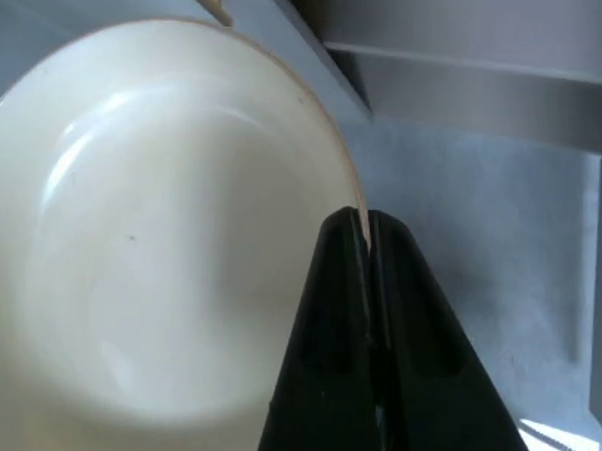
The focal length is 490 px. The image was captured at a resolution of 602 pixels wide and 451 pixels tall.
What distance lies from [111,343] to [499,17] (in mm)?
466

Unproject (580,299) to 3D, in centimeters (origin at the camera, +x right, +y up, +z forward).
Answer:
(47.2, -12.5, 78.9)

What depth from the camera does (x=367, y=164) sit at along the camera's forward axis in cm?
94.0

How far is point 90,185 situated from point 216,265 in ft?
0.216

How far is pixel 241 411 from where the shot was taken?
7.05 inches

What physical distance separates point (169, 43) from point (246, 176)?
5.5 cm

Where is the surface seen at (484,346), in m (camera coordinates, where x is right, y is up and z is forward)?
(0.333, -0.220, 0.857)

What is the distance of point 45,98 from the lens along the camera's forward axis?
0.195 meters

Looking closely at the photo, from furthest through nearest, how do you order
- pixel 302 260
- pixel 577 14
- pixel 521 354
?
pixel 521 354
pixel 577 14
pixel 302 260

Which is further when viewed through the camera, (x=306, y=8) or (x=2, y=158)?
(x=306, y=8)

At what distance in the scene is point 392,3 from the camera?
0.518 m

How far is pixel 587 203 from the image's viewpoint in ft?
2.567

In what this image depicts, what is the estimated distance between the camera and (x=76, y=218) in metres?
0.209

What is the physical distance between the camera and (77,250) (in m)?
0.207

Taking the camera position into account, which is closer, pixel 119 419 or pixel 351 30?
pixel 119 419

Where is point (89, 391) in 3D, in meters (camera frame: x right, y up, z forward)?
(-0.081, -0.064, 0.189)

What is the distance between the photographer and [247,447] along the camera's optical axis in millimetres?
169

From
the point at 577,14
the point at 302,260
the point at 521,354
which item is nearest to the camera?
the point at 302,260

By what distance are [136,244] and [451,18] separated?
1.395 feet

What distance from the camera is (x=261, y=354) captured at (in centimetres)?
18.1

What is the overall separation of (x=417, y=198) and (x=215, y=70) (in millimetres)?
775

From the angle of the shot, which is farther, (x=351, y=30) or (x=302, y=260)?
(x=351, y=30)

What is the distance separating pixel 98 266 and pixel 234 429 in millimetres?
87
